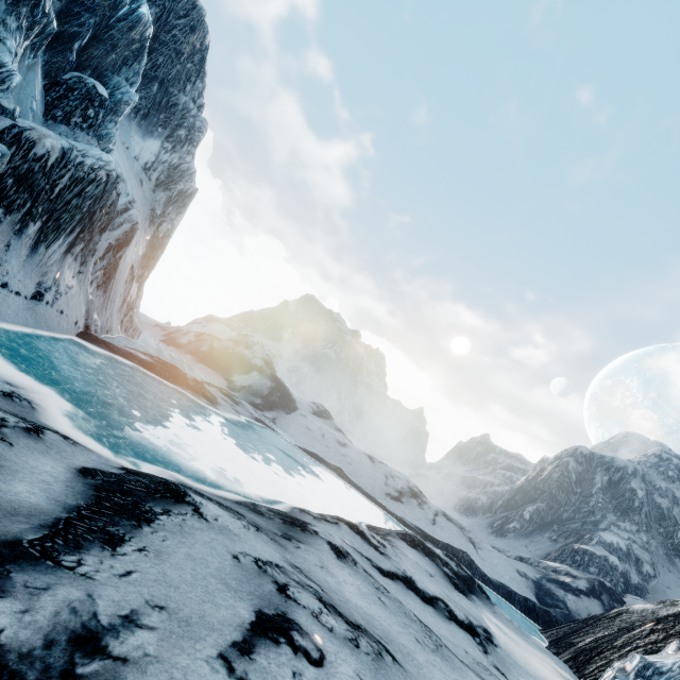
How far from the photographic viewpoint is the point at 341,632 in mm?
3590

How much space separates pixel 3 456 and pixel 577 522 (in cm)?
5843

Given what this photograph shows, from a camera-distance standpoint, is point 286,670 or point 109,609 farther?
point 286,670

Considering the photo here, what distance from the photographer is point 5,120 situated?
889 centimetres

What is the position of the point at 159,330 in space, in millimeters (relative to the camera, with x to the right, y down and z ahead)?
(-20045, -1005, 37844)

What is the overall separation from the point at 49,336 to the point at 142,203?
43.9 feet

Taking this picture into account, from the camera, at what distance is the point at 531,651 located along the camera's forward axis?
38.3 ft

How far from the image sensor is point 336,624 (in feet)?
12.1

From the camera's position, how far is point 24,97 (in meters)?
10.3

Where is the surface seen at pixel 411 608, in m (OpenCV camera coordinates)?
(1.77, 6.64, 8.41)

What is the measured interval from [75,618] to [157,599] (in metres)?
0.62

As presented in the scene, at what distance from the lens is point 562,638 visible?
16.2 m

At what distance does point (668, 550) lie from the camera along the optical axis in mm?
39781

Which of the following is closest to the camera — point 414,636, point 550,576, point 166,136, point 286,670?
point 286,670

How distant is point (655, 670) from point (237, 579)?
13.5 m

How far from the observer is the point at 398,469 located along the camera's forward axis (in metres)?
72.6

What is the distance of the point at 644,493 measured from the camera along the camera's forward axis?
4512 cm

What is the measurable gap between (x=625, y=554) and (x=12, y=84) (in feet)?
185

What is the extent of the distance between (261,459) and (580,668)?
1413cm

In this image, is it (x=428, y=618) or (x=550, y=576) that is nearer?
(x=428, y=618)

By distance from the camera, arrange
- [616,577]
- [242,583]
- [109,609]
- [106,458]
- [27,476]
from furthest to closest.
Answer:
[616,577]
[106,458]
[27,476]
[242,583]
[109,609]

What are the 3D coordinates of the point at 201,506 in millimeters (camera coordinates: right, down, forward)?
(-1918, 2300, 4703)
